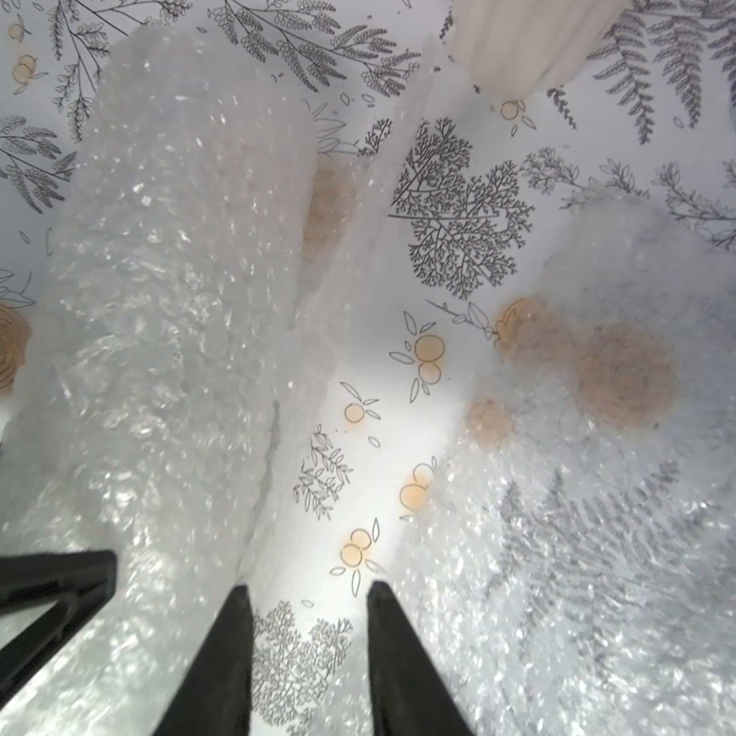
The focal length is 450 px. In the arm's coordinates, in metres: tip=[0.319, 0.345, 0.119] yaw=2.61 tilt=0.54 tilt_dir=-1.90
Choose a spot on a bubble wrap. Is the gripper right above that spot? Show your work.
Bubble wrap: pixel (167, 377)
Spot straight below the gripper: (334, 491)
Offset right in the image ≈ -0.051 m
Offset up in the image ≈ 0.047 m
Image right, in the arm's axes = (cos(yaw), sin(yaw)) = (cos(2.61), sin(2.61)) = (-0.862, 0.507)
Image up, in the arm's axes = (-sin(yaw), cos(yaw)) = (-0.507, -0.862)
Move = offset right · image right + offset up · image up = -0.051 · (-0.862, 0.507) + 0.047 · (-0.507, -0.862) = (0.020, -0.066) m
New position = tip + move = (0.319, 0.345) + (0.020, -0.066) = (0.339, 0.279) m
Distance to move = √(0.020² + (-0.066)²) = 0.069 m
Lined up (within 0.02 m)? 0.069 ≥ 0.02, so no
